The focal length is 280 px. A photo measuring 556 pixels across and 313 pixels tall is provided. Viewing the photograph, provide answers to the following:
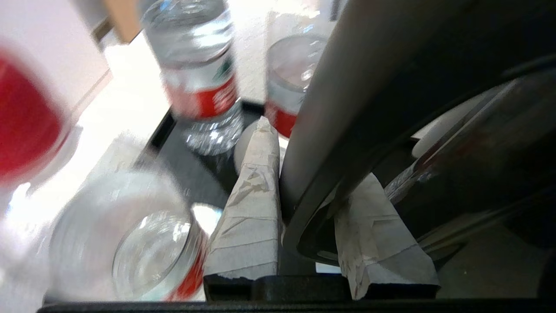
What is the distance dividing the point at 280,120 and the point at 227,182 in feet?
0.304

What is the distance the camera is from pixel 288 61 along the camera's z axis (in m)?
0.169

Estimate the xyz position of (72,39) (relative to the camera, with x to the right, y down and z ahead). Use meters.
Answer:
(-0.936, -0.532, 1.248)

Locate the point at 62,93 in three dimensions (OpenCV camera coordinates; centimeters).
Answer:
(-99.0, -29.0, 125.6)

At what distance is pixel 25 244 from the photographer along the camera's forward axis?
0.235 m

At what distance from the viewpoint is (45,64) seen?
115.7 cm

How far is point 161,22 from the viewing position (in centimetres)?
16.5

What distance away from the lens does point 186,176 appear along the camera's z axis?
0.266m

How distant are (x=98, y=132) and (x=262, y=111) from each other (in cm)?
17.9

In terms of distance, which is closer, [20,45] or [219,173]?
[219,173]

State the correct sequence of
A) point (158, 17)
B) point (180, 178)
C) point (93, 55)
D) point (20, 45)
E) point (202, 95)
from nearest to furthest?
point (158, 17) < point (202, 95) < point (180, 178) < point (20, 45) < point (93, 55)

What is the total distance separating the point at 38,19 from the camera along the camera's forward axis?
109.2cm

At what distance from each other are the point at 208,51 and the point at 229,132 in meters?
0.091

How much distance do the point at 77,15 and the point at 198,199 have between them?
1385 mm

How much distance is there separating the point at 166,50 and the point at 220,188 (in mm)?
129

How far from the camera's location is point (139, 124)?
1.008 ft

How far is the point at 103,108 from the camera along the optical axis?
0.322m

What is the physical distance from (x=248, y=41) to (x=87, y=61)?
1.350 m

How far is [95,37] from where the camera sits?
5.202 ft

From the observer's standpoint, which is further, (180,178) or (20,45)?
(20,45)

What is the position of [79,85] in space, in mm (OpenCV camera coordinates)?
(-971, -347, 1340)

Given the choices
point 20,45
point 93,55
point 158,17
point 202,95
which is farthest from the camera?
point 93,55

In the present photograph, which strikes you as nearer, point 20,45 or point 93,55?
point 20,45
